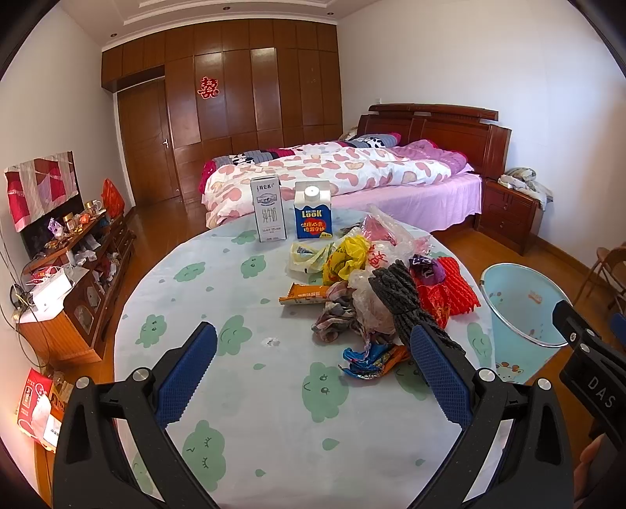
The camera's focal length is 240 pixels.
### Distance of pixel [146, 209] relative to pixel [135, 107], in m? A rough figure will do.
approx. 1.68 meters

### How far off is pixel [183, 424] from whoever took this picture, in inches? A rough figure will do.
approx. 7 inches

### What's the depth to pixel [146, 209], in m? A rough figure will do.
approx. 3.10 meters

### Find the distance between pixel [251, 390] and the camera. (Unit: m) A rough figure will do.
approx. 0.21 meters

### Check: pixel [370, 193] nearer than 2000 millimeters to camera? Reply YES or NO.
YES

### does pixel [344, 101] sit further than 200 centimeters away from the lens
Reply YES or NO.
YES

